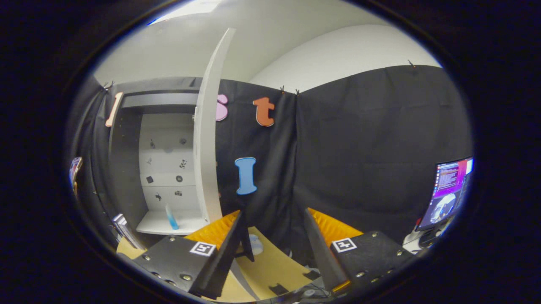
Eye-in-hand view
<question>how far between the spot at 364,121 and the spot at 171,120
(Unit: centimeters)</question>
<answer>122.9</answer>
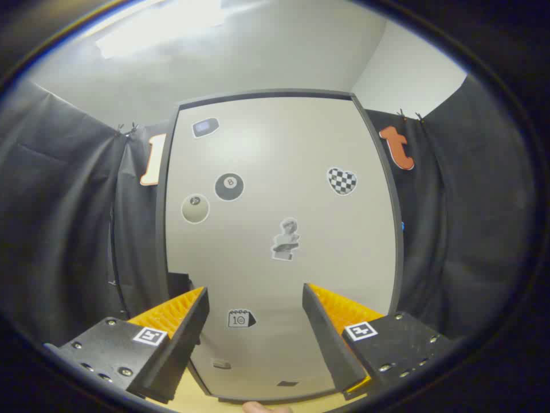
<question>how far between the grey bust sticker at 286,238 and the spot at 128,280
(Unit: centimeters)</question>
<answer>76.1</answer>
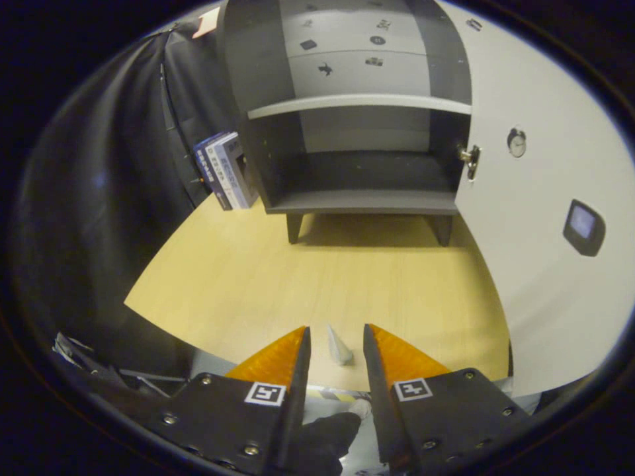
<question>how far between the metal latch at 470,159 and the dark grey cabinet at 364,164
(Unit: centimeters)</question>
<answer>32.0</answer>
